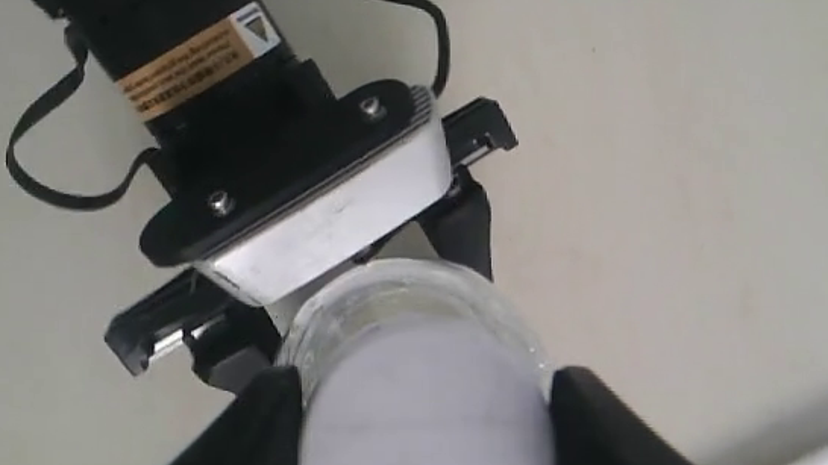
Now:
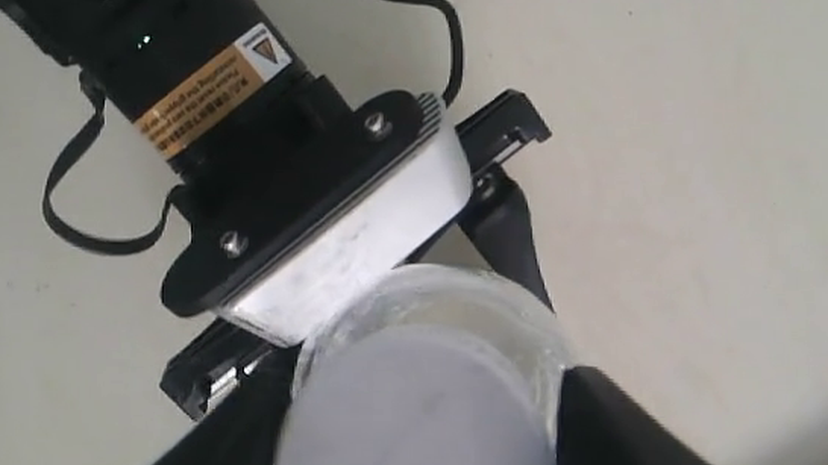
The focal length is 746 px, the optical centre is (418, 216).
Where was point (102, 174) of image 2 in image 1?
[62, 134]
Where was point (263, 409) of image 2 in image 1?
on the gripper
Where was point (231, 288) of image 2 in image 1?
[214, 244]
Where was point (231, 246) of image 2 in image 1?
[218, 205]
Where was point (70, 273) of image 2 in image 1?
[17, 230]
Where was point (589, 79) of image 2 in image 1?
[553, 99]
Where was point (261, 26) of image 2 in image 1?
[254, 5]
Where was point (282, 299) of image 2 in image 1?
[263, 260]
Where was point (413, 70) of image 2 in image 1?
[391, 68]
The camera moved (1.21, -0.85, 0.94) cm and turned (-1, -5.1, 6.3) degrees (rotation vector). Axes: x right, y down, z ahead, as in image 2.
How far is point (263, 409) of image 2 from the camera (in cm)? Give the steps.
Match in image 1: it moves with the camera, so can't triangulate
Depth by eye ≈ 10.1 cm
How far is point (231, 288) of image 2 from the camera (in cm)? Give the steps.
Match in image 1: (214, 244)
Lens distortion: small
With the camera's turn undone = (214, 244) rotated by (1, 5.1, -6.3) degrees = (287, 249)
Shift in x = 287 − 231 = 56 px
Pixels from centre = 287 − 418 = -131 px
Depth = (focal length × move right − pixels from centre × move ahead) / shift = (746 × 1.21 − (-131) × 0.94) / 56 = (902.66 − (-123.14)) / 56 = 1025.8 / 56 = 18.3 cm
